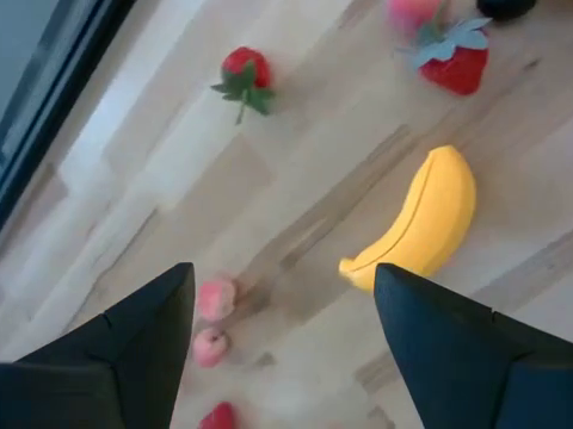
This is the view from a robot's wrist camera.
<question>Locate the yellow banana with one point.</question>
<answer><421, 232></answer>
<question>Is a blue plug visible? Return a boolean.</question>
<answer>false</answer>
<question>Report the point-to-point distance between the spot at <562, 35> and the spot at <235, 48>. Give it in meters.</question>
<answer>0.185</answer>
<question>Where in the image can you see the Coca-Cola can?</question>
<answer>not visible</answer>
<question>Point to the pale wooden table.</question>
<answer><177, 179></answer>
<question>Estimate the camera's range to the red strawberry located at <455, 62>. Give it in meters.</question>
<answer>0.196</answer>
